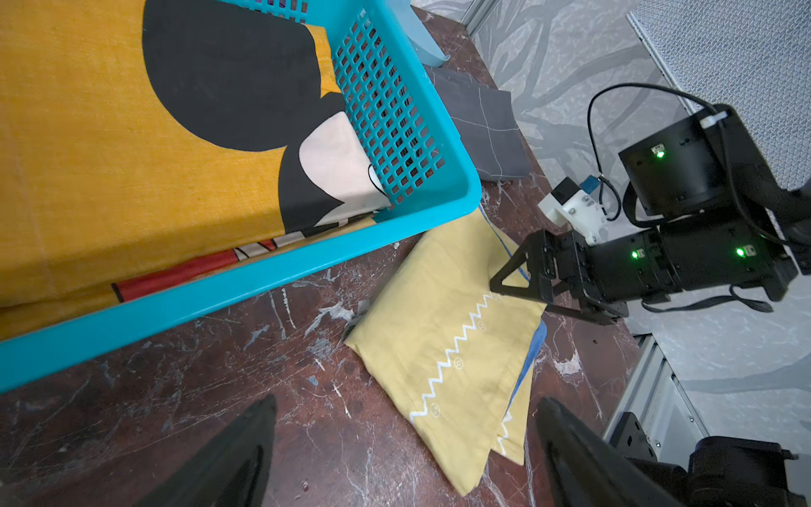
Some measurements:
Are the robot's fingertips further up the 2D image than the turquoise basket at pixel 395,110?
No.
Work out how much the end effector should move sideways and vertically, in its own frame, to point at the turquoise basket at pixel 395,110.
0.008 metres left / 0.078 metres up.
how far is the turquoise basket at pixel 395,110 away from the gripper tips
0.247 metres.
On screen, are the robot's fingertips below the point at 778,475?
No.
